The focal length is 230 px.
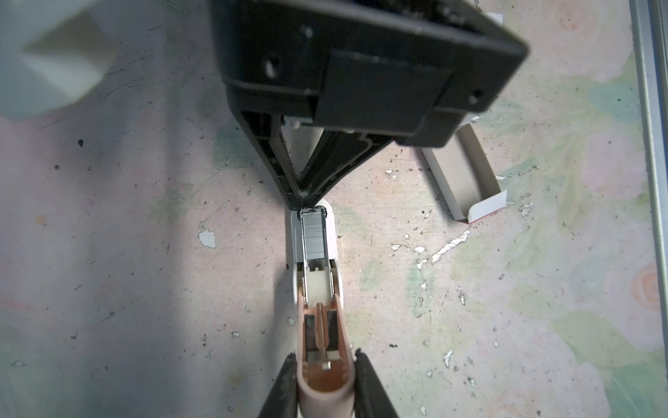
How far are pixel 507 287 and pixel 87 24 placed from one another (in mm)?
226

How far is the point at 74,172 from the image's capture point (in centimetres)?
15.2

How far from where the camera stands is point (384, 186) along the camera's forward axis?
0.516 ft

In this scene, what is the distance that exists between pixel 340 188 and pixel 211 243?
0.09 metres

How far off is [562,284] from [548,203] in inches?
2.04

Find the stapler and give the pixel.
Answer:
(294, 239)

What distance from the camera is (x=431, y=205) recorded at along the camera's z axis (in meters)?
0.16

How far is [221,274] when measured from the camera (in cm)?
15.1

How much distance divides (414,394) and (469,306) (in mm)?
64

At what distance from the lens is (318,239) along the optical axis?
14.3 centimetres

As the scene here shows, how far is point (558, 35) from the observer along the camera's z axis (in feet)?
0.55

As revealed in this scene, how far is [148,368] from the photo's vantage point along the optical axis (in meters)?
0.15

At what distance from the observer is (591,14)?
168 millimetres

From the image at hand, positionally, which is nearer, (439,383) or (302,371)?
(302,371)

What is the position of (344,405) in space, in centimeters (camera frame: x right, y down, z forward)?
(0.7, 5.8, 8.1)

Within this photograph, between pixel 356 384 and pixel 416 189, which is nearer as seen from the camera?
pixel 356 384

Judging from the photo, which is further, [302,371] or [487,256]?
[487,256]

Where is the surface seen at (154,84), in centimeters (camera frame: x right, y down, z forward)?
(-11.4, -8.9, 15.6)
